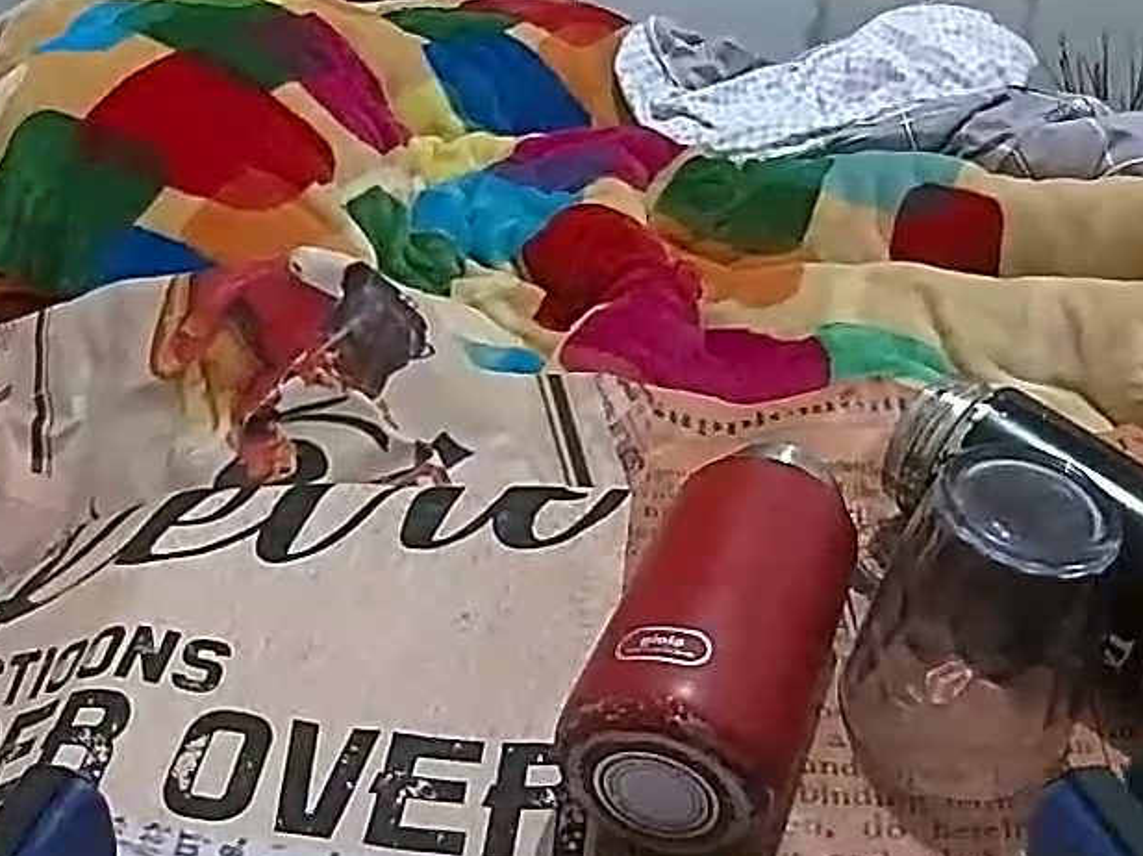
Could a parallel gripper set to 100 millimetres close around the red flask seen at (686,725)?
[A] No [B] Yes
B
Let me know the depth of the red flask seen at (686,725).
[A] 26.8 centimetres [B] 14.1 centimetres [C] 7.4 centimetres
A
